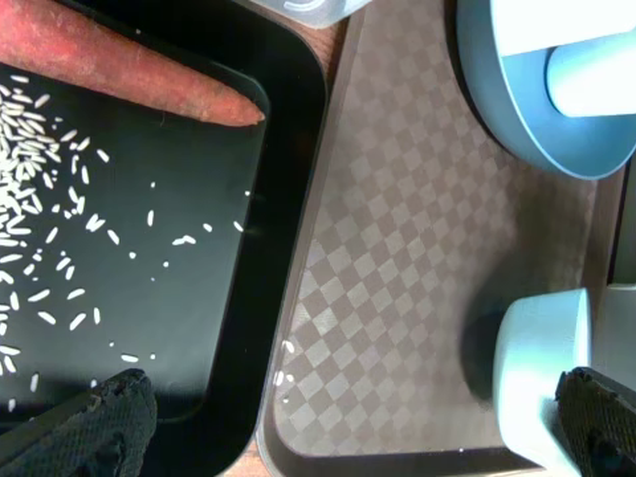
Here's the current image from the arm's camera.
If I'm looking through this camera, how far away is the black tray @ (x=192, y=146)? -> ~19.1 centimeters
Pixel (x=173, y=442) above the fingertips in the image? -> no
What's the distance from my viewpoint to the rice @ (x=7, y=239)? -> ~15.6 centimeters
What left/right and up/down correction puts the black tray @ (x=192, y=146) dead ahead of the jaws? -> left by 7.1 centimeters / up by 2.5 centimeters
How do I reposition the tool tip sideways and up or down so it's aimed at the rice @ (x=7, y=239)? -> left by 12.6 centimeters / up by 0.4 centimeters
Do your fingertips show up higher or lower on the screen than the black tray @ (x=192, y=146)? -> lower
